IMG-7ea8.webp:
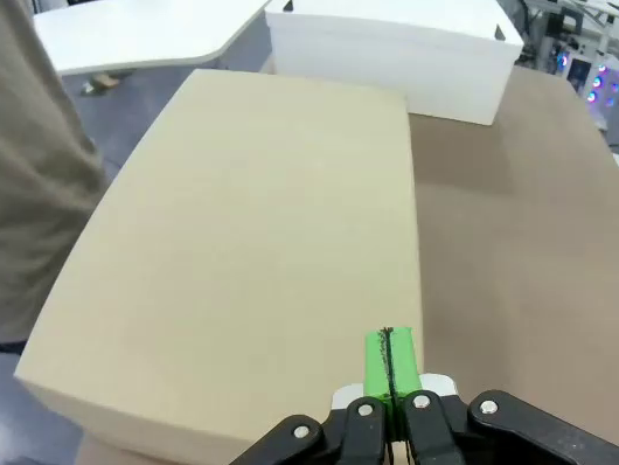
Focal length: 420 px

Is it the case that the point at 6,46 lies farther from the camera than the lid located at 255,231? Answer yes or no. Yes.
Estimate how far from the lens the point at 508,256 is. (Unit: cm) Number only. 41.7
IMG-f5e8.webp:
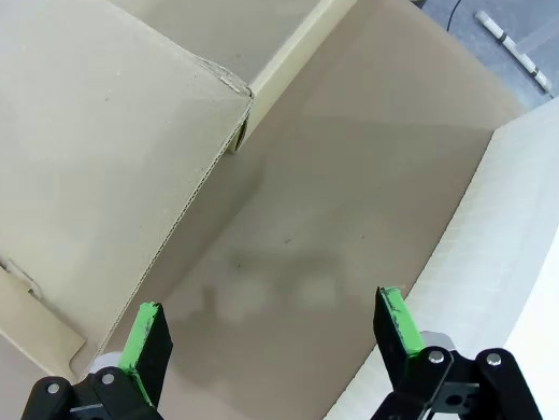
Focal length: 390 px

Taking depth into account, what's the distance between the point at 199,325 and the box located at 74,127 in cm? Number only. 16.2
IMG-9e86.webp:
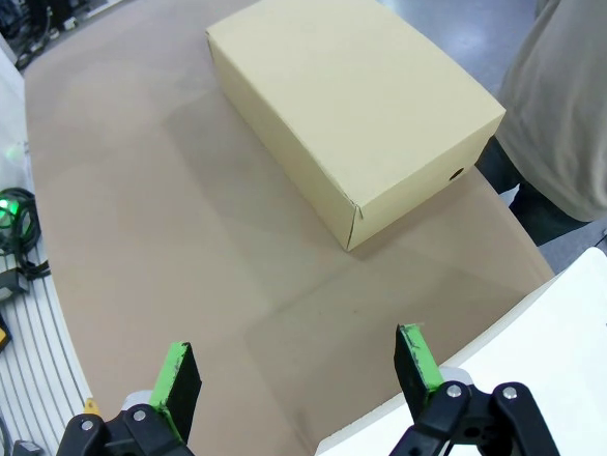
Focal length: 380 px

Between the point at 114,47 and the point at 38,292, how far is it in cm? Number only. 50.8
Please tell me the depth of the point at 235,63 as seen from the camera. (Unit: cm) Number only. 41.9
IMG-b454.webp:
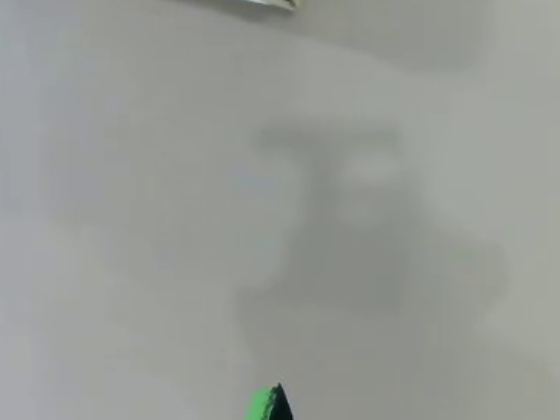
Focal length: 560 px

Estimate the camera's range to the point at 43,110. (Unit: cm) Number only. 34.6
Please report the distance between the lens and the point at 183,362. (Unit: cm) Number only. 35.1
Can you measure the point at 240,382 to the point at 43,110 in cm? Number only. 21.9
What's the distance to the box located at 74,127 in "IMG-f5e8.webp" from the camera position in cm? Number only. 18.4
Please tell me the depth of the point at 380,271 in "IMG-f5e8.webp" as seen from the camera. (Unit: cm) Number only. 29.8
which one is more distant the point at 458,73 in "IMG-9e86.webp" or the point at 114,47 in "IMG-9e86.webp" point at 114,47 in "IMG-9e86.webp"
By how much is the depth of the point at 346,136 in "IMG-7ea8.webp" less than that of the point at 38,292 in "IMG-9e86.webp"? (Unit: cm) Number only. 24.2
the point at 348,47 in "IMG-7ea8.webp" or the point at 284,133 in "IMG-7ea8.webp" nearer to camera point at 284,133 in "IMG-7ea8.webp"
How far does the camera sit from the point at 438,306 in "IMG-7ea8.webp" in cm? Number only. 37.6
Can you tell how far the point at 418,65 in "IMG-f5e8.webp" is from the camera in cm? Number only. 32.0
